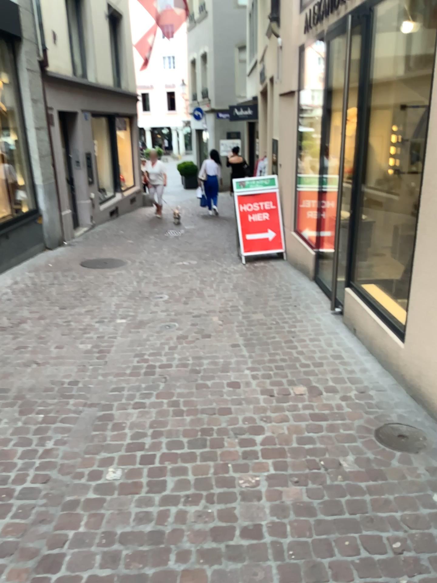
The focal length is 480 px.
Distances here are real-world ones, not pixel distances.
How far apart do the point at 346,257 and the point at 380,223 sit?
63 cm

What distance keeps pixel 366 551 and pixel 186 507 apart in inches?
29.9

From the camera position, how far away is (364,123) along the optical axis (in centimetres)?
400

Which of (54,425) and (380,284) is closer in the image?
(54,425)

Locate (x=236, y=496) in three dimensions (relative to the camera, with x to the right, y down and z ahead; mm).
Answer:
(87, 955, 2172)

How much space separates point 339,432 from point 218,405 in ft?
2.47

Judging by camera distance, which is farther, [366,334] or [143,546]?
[366,334]

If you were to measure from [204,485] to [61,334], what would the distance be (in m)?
2.44

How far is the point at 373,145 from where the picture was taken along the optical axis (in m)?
3.96

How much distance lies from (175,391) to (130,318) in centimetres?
158

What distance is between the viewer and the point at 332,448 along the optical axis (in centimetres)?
250

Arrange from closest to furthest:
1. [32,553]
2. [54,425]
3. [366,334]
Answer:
[32,553] < [54,425] < [366,334]

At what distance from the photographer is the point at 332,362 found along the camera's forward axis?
139 inches

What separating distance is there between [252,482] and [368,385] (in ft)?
4.16

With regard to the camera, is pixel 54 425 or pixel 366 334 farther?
pixel 366 334

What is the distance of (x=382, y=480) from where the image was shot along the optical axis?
224cm

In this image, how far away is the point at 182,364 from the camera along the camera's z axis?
3.61m

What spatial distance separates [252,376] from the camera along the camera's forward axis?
3.37m

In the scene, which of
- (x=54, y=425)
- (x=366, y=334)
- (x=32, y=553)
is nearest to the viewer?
(x=32, y=553)

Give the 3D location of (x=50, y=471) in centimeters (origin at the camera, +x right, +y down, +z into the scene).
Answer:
(-84, 93, 241)

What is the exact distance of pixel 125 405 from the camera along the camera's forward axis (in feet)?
9.96

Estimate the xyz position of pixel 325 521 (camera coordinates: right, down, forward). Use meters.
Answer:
(0.45, 0.99, 2.00)

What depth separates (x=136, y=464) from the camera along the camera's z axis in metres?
2.44
